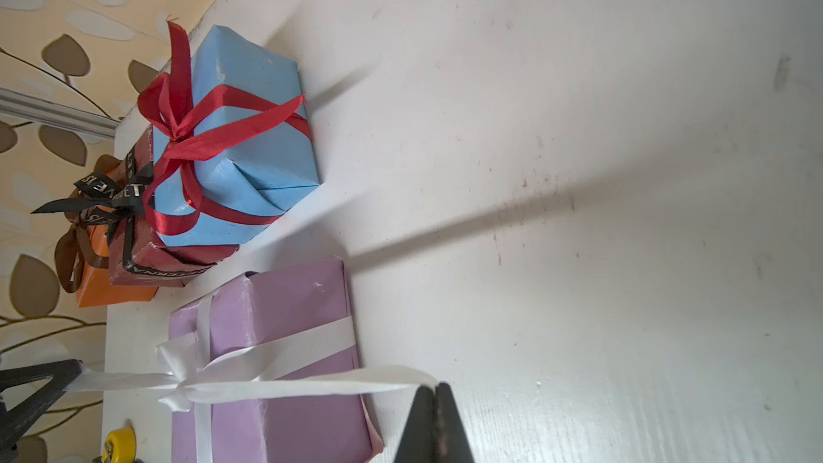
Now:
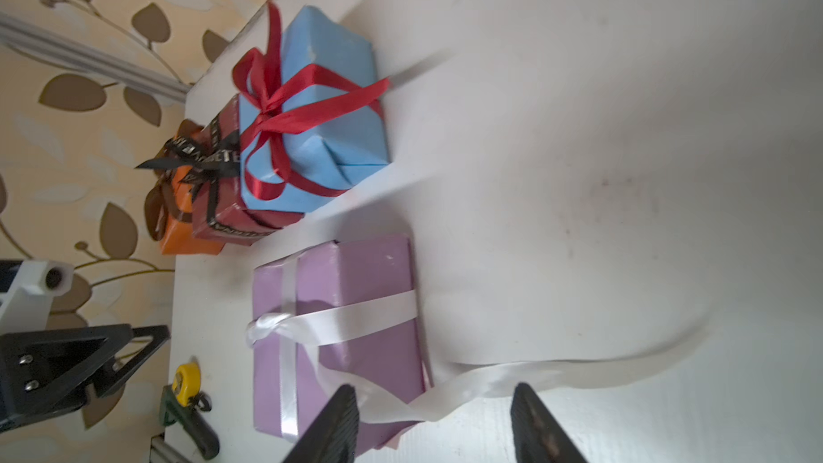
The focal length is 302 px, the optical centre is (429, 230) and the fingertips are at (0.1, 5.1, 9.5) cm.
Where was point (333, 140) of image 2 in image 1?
[248, 163]
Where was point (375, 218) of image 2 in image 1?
[310, 243]
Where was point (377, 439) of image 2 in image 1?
out of view
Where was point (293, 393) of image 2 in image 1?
[209, 453]
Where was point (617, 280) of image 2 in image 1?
[545, 283]
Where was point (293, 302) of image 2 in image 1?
[208, 346]
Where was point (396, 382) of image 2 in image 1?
[330, 422]
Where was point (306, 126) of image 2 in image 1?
[215, 150]
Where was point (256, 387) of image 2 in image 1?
[175, 452]
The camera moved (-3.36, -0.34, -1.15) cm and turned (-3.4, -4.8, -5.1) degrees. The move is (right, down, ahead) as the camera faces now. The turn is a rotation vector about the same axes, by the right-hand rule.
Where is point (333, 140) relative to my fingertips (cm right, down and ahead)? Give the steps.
Same point in image 1: (248, 163)
Lens distortion: small
With the camera's turn undone = (248, 163) rotated by (3.4, 4.8, 5.1) degrees = (285, 133)
Parallax in x = 285 - 333 = -48 px
Pixels from centre = 285 - 429 = -144 px
Depth = (focal length * move right - pixels from centre * move ahead) / parallax = (302 * (-3.36) - (-144) * (-1.15)) / (-48) = (-1014.72 - 165.6) / (-48) = -1180.32 / (-48) = 24.6 cm
Right of the camera ≈ -7.8 cm
Down from the camera ≈ -6.9 cm
Offset = (right, down, depth) - fingertips = (-7.8, -6.9, 24.6) - (0.1, 5.1, 9.5) = (-7.9, -12.0, 15.1) cm
Between the fingers? no
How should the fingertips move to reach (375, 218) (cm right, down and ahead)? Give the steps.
Same point in image 1: (310, 243)
Lens distortion: small
With the camera's turn undone = (310, 243) rotated by (3.4, 4.8, 5.1) degrees = (338, 216)
Parallax in x = 338 - 375 = -37 px
Pixels from centre = 338 - 429 = -91 px
Depth = (focal length * move right - pixels from centre * move ahead) / parallax = (302 * (-3.36) - (-91) * (-1.15)) / (-37) = (-1014.72 - 104.65) / (-37) = -1119.37 / (-37) = 30.3 cm
Right of the camera = (x - centre x) * depth / focal length = (375 - 429) * 30.3 / 302 = -5.4 cm
Down from the camera = (y - centre y) * depth / focal length = (218 - 230) * 30.3 / 302 = -1.2 cm
Offset = (right, down, depth) - fingertips = (-5.4, -1.2, 30.3) - (0.1, 5.1, 9.5) = (-5.5, -6.3, 20.8) cm
Between the fingers? no
